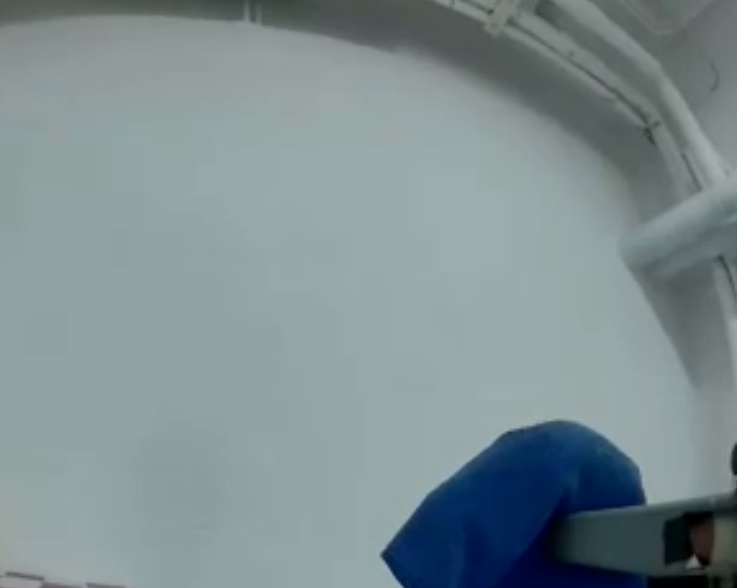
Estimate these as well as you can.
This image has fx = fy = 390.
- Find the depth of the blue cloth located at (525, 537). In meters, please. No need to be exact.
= 0.18
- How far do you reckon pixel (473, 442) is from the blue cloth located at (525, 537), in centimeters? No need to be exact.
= 93
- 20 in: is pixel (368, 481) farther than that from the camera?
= yes
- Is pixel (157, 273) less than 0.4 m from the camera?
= no
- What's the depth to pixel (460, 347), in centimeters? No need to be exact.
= 114
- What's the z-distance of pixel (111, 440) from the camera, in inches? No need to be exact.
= 25
